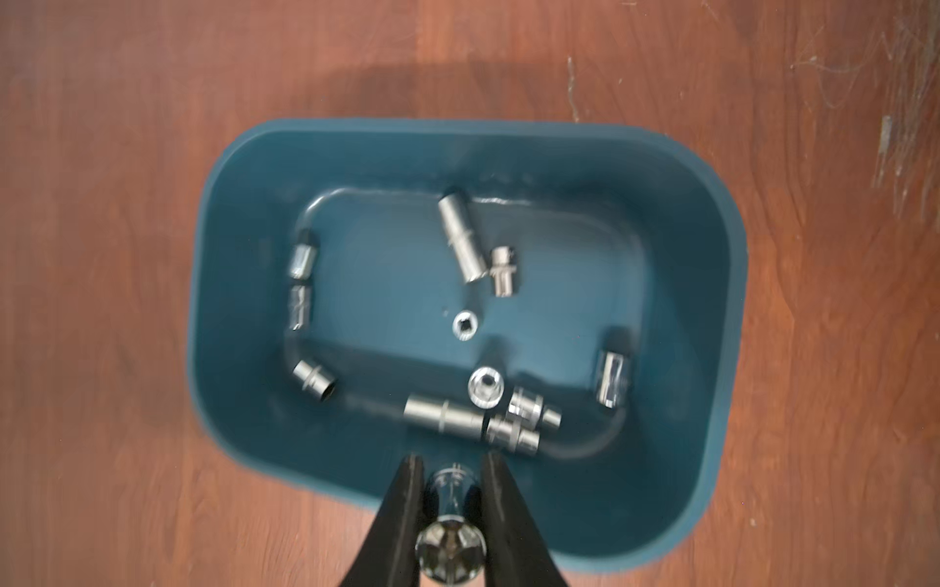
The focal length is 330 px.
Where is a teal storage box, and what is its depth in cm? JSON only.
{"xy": [615, 214], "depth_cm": 18.2}
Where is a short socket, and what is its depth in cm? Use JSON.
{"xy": [318, 380], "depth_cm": 21.6}
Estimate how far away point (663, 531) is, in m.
0.126
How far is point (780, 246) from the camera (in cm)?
17.0
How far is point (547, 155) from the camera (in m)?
0.148
